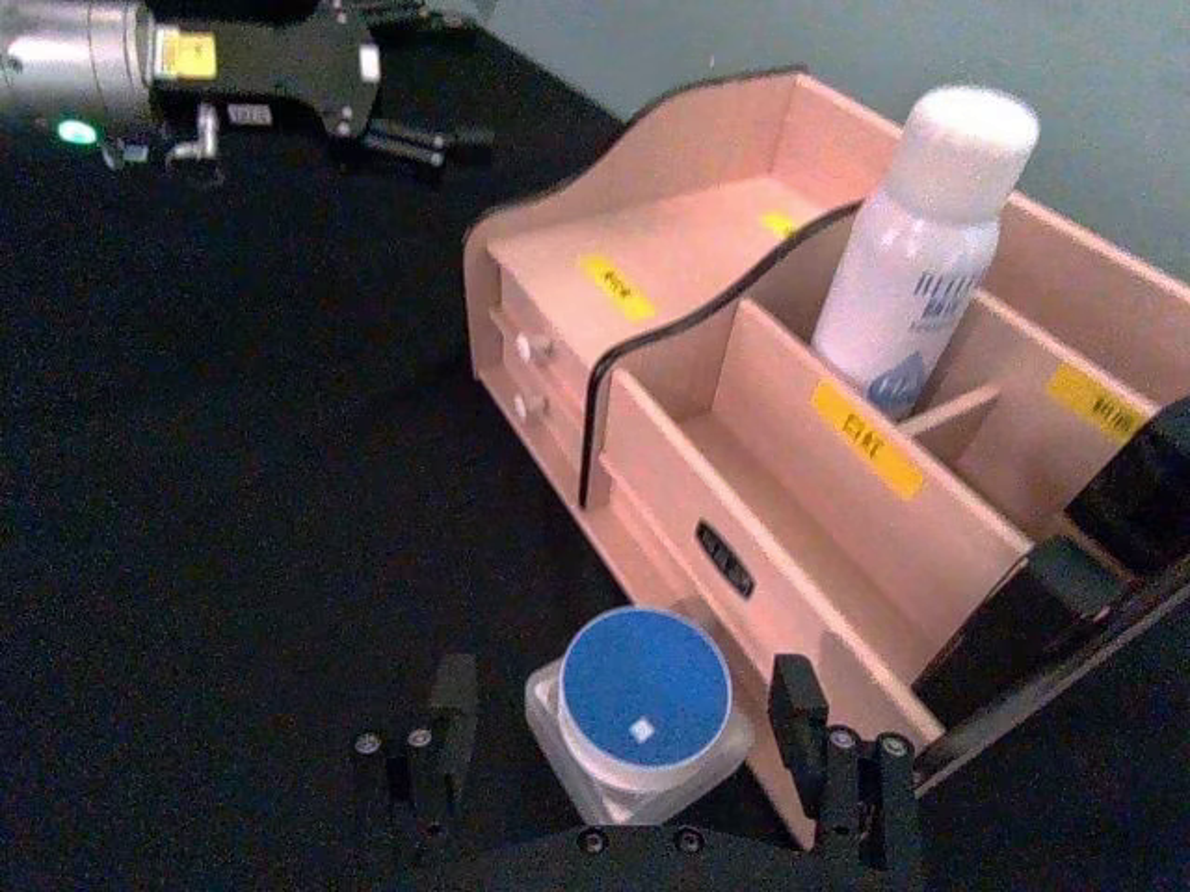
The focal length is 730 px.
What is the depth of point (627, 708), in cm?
21.8
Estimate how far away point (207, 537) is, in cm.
31.2
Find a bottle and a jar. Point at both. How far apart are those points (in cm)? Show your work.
Bottle: pixel (921, 248), depth ≈ 21.8 cm
Jar: pixel (642, 703), depth ≈ 22.0 cm
Difference in the image plane ≈ 16.0 cm
Depth difference = 22.0 - 21.8 = 0.2 cm
Distance = √(difference in the image plane² + depth difference²) = √(16.0² + 0.2²) = 16.0 cm
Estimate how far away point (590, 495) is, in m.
0.322
